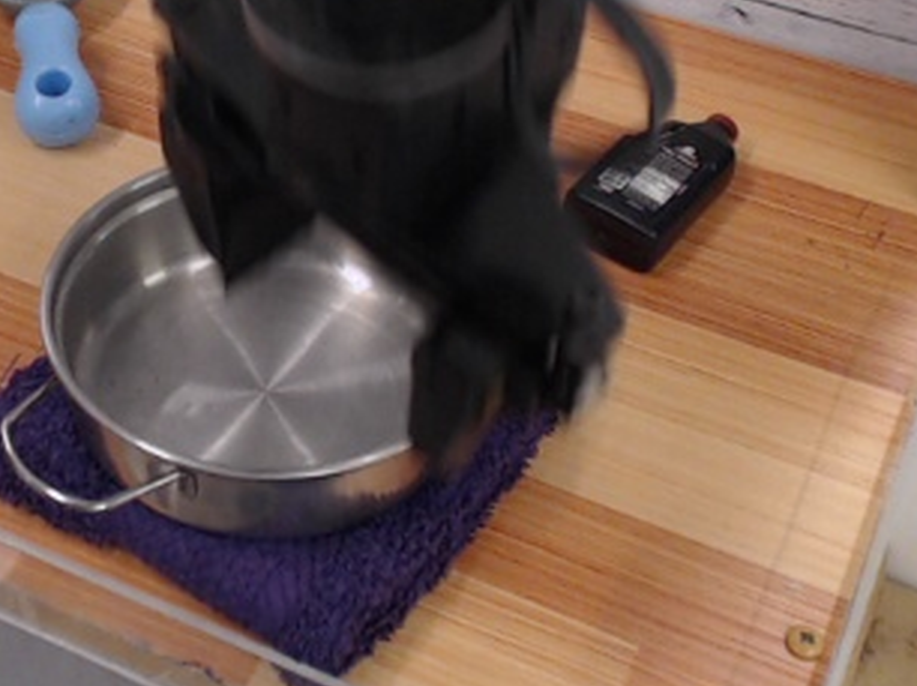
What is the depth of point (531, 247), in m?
0.289
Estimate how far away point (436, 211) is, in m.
0.294
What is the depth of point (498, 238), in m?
0.290
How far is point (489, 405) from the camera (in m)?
0.298
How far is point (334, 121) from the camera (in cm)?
27.9
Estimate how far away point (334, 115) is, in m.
0.277
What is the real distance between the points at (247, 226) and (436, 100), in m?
0.089
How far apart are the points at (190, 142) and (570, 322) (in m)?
0.078
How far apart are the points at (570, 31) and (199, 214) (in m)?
0.086
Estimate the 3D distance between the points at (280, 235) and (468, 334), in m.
0.075
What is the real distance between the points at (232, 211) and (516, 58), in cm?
7.9
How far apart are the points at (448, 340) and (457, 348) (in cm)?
0.5
